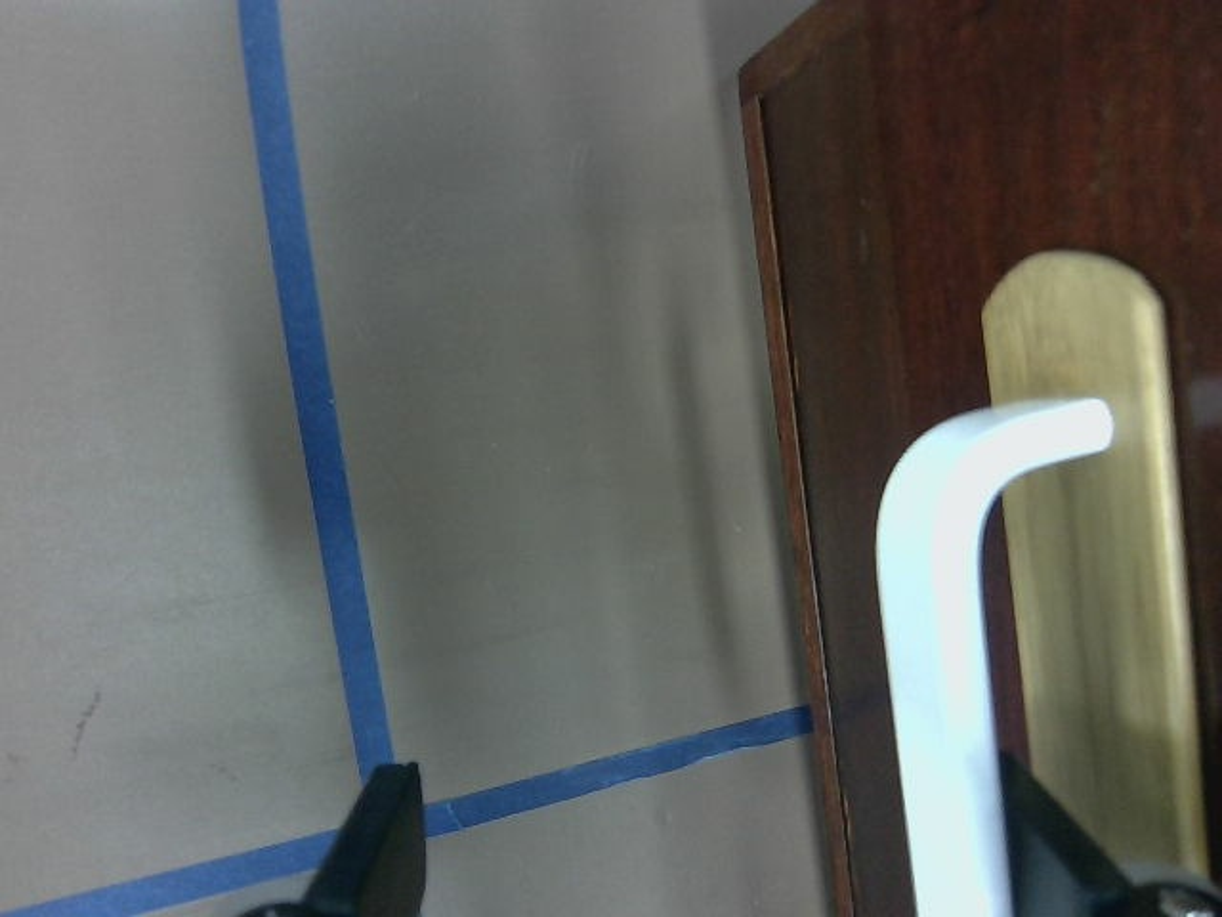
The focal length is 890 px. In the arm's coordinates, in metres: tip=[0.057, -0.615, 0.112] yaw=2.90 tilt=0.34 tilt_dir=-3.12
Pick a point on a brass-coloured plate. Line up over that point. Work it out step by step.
Brass-coloured plate: at (1072, 316)
Going straight down, the gripper lands at: (538, 644)
Offset right in the picture ≈ 0.066 m
Offset up in the picture ≈ 0.081 m
Picture right, in the arm's axes = (cos(yaw), sin(yaw)) = (cos(2.90), sin(2.90)) = (-0.971, 0.239)
Picture up, in the arm's axes = (-sin(yaw), cos(yaw)) = (-0.239, -0.971)
Move = offset right × picture right + offset up × picture up = 0.066 × (-0.971, 0.239) + 0.081 × (-0.239, -0.971) = (-0.083, -0.063) m
New position = tip + move = (0.057, -0.615) + (-0.083, -0.063) = (-0.026, -0.678) m
Length of the move = √((-0.083)² + (-0.063)²) = 0.104 m
Already lined up (within 0.02 m)? 0.104 ≥ 0.02, so no
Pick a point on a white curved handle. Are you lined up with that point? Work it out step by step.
White curved handle: at (948, 478)
Going straight down, the gripper lands at: (538, 644)
Offset right in the picture ≈ 0.032 m
Offset up in the picture ≈ 0.054 m
Picture right, in the arm's axes = (cos(yaw), sin(yaw)) = (cos(2.90), sin(2.90)) = (-0.971, 0.239)
Picture up, in the arm's axes = (-sin(yaw), cos(yaw)) = (-0.239, -0.971)
Move = offset right × picture right + offset up × picture up = 0.032 × (-0.971, 0.239) + 0.054 × (-0.239, -0.971) = (-0.044, -0.045) m
New position = tip + move = (0.057, -0.615) + (-0.044, -0.045) = (0.013, -0.660) m
Length of the move = √((-0.044)² + (-0.045)²) = 0.063 m
Lined up (within 0.02 m)? 0.063 ≥ 0.02, so no
